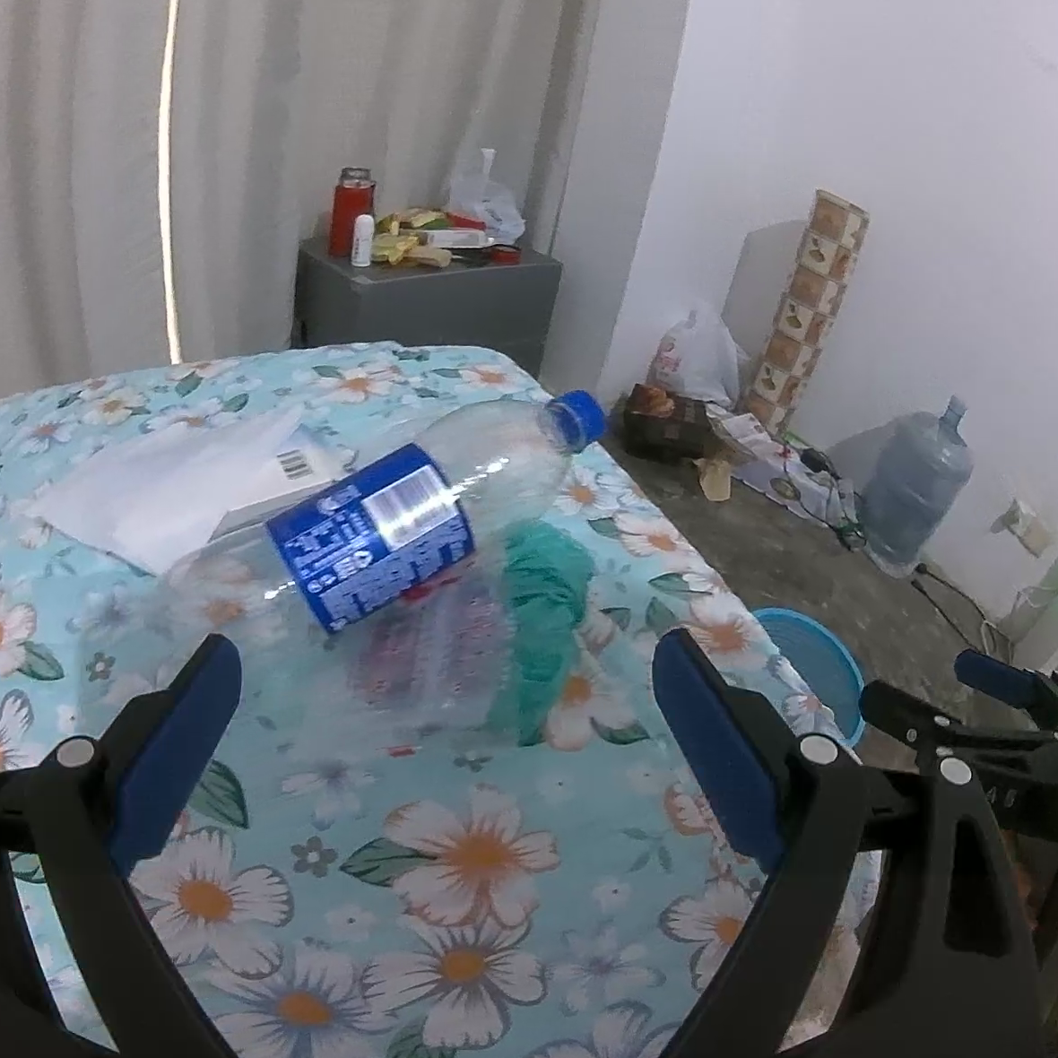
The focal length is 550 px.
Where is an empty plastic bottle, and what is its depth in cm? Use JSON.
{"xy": [375, 532], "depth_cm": 22.6}
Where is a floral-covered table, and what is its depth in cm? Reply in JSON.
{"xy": [473, 854], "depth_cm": 19.3}
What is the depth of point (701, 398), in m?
1.41
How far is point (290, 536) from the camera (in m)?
0.22
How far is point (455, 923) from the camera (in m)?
0.17
